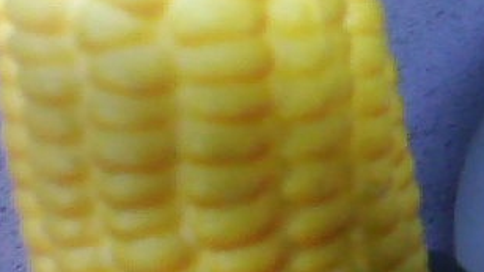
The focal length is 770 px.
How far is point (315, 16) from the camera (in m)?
0.077
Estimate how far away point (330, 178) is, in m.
0.080
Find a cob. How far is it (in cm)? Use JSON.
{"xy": [197, 74], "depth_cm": 7.4}
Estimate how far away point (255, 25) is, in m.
0.074
